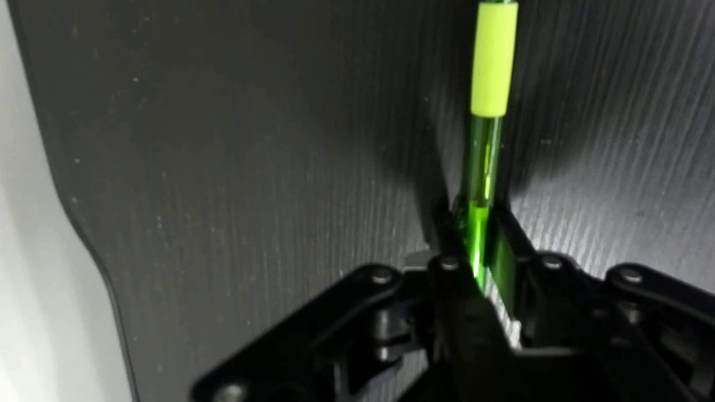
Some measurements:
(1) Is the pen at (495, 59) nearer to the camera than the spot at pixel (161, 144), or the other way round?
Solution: Should be the pen at (495, 59).
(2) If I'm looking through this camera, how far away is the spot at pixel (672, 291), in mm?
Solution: Its depth is about 109 mm.
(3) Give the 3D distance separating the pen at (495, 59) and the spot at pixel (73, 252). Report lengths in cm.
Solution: Somewhere around 18.7 cm.
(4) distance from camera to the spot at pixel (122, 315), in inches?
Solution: Its depth is about 8.7 in.
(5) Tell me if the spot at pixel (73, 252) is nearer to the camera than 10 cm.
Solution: no
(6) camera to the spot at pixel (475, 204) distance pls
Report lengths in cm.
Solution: About 15.8 cm from the camera.
